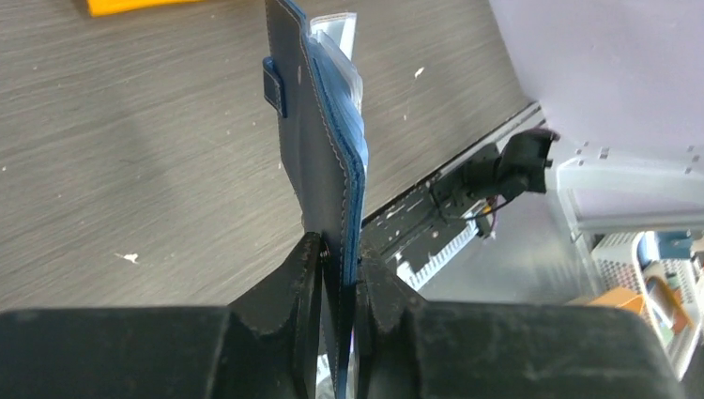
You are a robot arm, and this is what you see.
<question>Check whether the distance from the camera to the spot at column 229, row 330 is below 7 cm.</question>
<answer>Yes</answer>
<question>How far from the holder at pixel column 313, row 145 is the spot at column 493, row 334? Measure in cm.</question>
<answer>10.7 cm</answer>
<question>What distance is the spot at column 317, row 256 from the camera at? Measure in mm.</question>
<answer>125 mm</answer>
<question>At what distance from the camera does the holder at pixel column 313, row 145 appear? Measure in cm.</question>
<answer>13.3 cm</answer>
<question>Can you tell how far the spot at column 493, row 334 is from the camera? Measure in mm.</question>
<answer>33 mm</answer>
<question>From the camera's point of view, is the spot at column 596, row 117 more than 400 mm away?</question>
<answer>Yes</answer>
